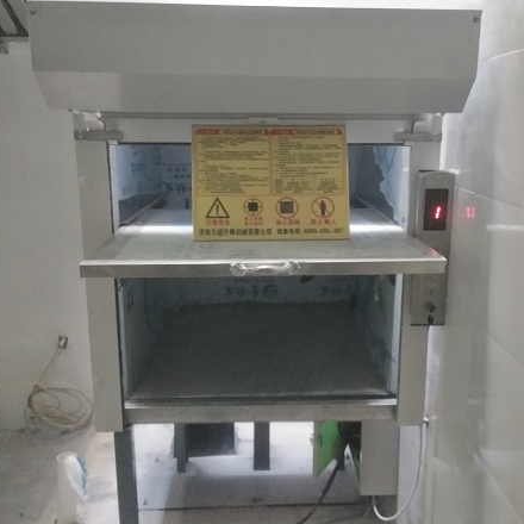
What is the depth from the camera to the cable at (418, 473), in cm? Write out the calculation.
Edges: (428, 421), (372, 510)
True size across the line of sight ≈ 33.7 cm
Size in pixels = √((428 − 372)² + (510 − 421)²) = 105 px
Focal length ≈ 590 px
Depth = focal length × true size ÷ size in pixels = 590 × 33.7 ÷ 105 = 189.4 cm
